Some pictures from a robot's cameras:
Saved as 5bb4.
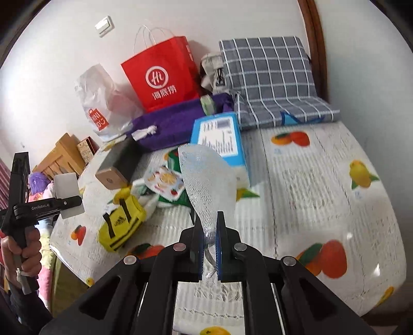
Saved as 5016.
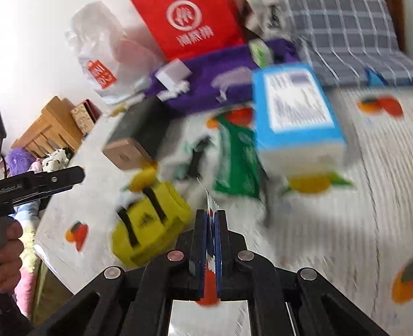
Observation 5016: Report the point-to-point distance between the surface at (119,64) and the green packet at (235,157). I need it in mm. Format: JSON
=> {"estimate_mm": 442}
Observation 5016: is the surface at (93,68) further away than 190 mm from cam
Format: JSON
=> {"estimate": true}
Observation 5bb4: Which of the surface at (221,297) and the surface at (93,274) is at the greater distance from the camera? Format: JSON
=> {"estimate": "surface at (93,274)"}
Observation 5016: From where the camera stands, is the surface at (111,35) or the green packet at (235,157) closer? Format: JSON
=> {"estimate": "green packet at (235,157)"}
